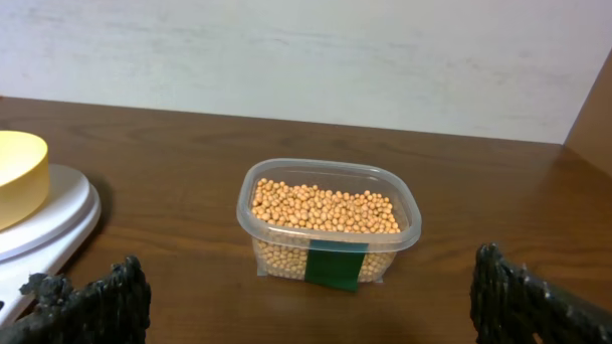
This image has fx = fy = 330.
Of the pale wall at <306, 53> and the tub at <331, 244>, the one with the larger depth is the pale wall.
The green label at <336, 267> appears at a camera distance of 0.278 m.
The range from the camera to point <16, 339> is 0.061 m.
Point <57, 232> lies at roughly 0.276 m from the camera.
